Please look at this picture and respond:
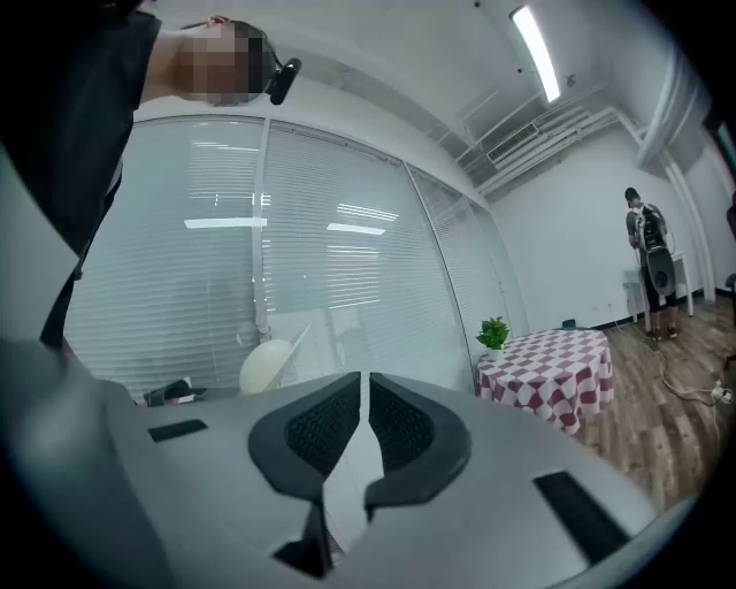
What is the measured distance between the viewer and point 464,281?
124.5 cm

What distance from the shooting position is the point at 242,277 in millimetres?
516

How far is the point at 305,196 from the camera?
74.1cm

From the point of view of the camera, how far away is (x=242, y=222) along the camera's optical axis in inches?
21.88

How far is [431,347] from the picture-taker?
2.847 ft

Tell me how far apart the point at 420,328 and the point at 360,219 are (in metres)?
0.649

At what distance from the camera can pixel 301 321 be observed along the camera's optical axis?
0.589 meters

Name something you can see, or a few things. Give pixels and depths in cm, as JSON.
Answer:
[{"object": "plant", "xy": [493, 333], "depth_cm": 84.4}]

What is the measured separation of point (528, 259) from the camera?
2188 mm

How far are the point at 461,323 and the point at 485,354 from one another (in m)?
0.317

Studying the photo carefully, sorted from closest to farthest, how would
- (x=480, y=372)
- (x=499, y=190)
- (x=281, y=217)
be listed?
(x=281, y=217) → (x=480, y=372) → (x=499, y=190)

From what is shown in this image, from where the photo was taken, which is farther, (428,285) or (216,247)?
(428,285)

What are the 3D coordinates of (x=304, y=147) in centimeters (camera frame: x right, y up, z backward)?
(-37.3, 84.1, -82.7)

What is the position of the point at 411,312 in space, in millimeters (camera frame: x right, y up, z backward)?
(223, -115, -864)

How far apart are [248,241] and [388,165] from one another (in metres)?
1.206

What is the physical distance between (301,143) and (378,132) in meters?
0.890

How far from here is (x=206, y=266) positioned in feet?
1.507

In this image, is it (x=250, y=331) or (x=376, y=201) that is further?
(x=376, y=201)
